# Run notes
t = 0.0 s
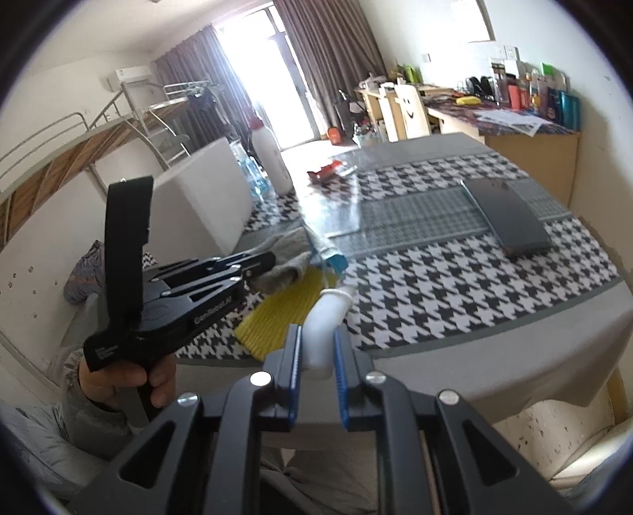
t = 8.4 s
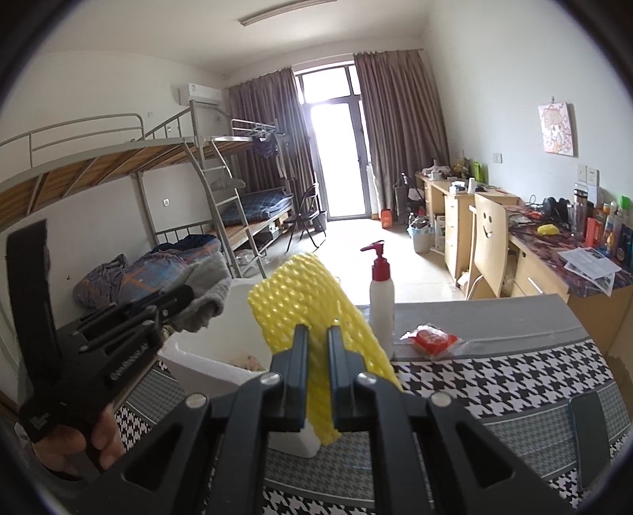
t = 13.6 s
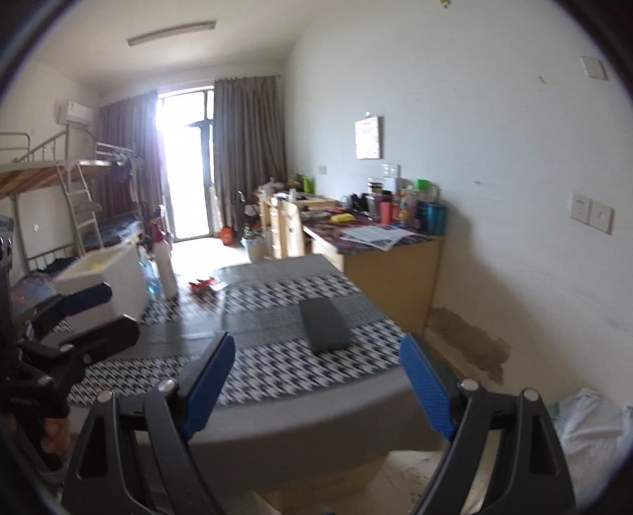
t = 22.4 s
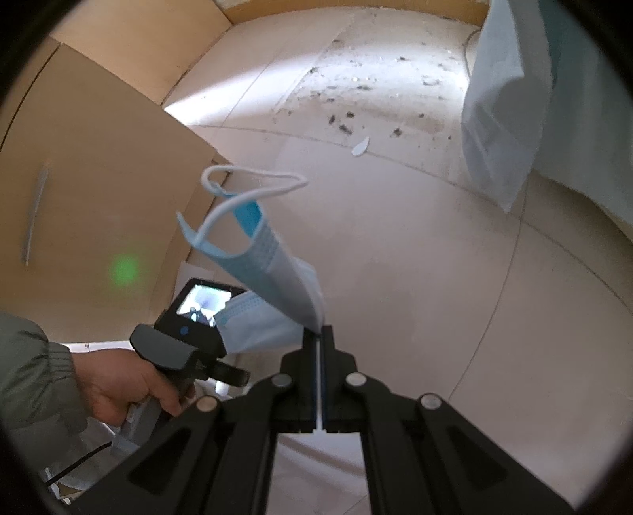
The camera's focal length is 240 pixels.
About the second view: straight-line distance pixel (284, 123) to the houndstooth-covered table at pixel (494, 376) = 155.0 in
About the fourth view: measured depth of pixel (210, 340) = 7.0 in
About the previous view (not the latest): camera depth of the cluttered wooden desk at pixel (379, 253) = 36.0 in
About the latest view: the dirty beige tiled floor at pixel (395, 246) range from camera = 13.4 in
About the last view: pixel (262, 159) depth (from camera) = 17.0 in
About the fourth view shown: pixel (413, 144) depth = 13.7 in
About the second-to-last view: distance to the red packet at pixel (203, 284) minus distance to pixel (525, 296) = -3.7 in
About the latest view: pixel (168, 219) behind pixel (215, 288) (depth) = 4.5 in
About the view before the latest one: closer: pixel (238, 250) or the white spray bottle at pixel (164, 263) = the white spray bottle at pixel (164, 263)
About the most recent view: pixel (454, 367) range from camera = 11.5 in
